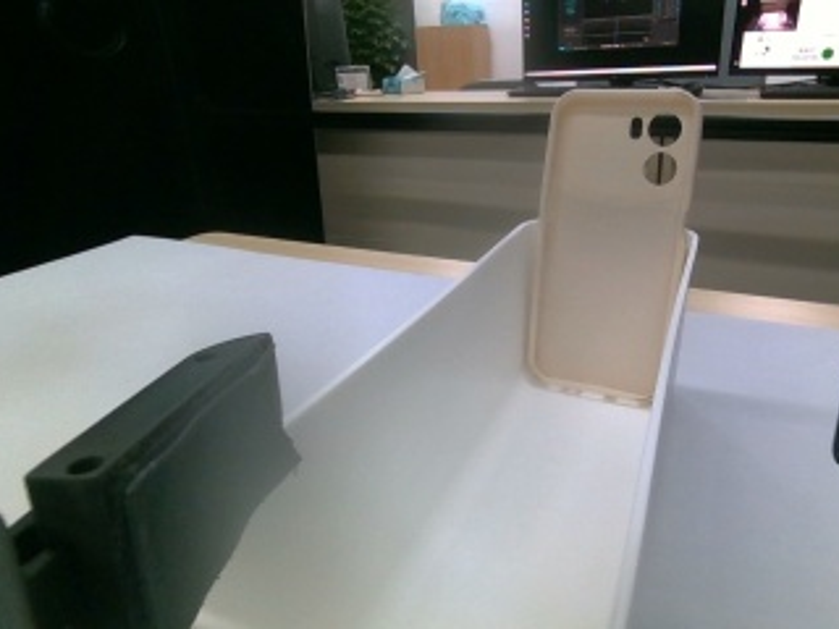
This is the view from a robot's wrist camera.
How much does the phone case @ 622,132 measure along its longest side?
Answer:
Roughly 16.8cm at its longest.
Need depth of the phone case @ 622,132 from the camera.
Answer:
31.1cm or so.
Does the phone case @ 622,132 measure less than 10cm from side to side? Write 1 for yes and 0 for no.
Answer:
1
